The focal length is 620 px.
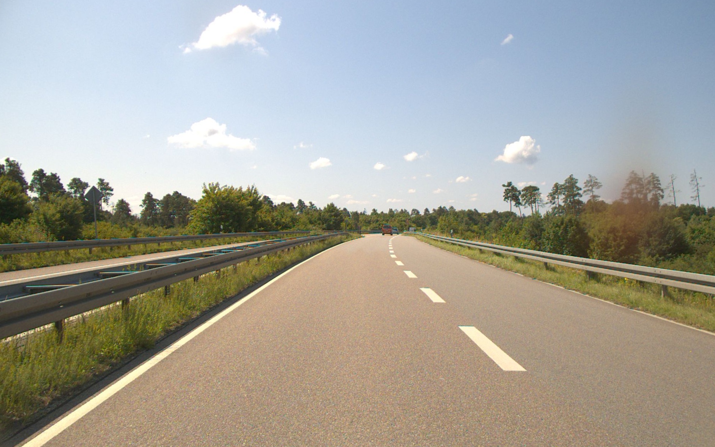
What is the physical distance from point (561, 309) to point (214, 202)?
51859mm

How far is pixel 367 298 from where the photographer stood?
13.3 metres

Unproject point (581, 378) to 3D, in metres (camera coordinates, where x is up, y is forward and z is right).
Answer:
(-1.53, 6.36, 2.31)

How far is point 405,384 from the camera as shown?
5.99 metres

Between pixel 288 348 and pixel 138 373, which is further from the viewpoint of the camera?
pixel 288 348

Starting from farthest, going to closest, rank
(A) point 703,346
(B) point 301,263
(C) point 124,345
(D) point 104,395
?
(B) point 301,263 > (A) point 703,346 > (C) point 124,345 > (D) point 104,395

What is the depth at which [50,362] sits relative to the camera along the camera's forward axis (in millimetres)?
5854

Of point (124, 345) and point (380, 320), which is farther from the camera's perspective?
point (380, 320)

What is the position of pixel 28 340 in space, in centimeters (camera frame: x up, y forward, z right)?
(-118, 660, -347)

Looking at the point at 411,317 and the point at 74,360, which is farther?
the point at 411,317

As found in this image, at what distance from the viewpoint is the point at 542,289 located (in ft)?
52.2

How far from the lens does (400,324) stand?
9820 millimetres

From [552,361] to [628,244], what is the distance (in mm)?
70136

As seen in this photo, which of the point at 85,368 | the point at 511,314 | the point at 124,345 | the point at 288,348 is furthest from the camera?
the point at 511,314

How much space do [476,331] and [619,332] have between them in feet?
7.44

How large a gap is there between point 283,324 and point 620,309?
687 cm

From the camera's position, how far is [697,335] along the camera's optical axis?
9.24m

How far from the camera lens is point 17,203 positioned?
5794 cm

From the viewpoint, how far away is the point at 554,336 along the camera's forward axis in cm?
886

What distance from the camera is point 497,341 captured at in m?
8.38

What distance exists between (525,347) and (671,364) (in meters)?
1.70

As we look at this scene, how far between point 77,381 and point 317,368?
2327 mm

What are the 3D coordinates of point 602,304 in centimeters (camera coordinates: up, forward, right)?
(-162, 1293, 515)
